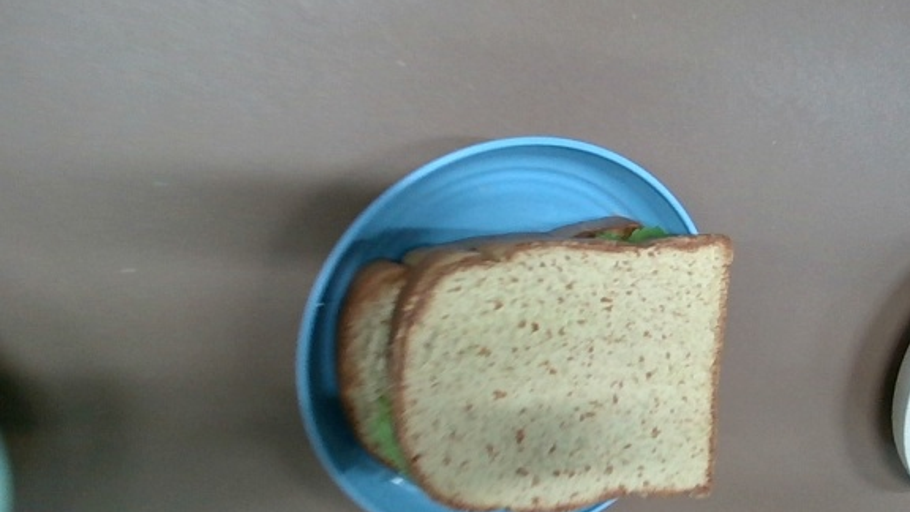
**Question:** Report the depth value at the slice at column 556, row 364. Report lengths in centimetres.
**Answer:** I'd say 22.4 centimetres.

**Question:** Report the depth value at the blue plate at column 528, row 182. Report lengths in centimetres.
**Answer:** I'd say 27.0 centimetres.

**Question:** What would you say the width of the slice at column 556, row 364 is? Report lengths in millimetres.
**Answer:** That'd be about 127 millimetres.

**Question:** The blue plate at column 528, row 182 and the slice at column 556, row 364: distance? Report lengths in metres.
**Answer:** 0.089 metres

